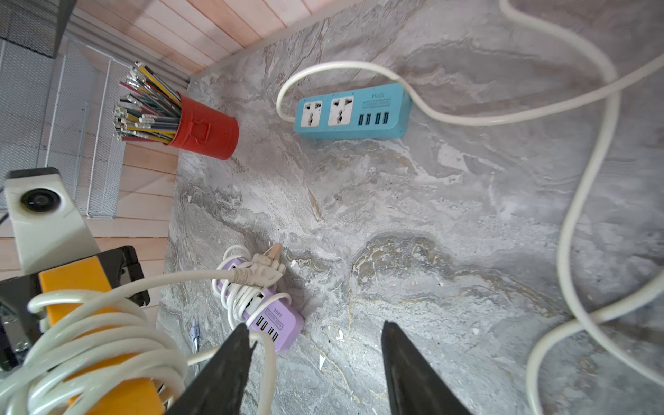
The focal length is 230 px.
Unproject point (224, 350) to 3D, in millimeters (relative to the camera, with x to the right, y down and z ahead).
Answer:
(-33, 47, 81)

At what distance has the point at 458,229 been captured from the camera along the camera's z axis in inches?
9.48

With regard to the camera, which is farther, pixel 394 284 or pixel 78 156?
pixel 78 156

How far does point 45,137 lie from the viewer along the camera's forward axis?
1.536 ft

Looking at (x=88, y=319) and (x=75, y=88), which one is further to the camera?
(x=75, y=88)

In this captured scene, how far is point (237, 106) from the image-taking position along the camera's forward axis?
51.0cm

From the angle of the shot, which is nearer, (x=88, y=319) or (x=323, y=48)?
(x=88, y=319)

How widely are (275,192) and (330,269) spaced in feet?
0.541

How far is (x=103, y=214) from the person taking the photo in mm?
523

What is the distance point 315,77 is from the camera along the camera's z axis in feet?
1.250

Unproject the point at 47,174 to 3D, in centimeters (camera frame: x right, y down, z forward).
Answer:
(-22.1, -2.3, 18.9)

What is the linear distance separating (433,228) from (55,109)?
0.734 meters

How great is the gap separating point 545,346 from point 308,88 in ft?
1.334

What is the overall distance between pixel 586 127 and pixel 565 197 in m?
0.056

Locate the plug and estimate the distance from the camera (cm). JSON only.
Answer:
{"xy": [258, 273], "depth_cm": 35.2}

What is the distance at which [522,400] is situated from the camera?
0.202 m

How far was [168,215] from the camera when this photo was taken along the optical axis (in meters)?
0.714

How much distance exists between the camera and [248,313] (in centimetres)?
33.4

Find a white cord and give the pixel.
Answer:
(90, 342)
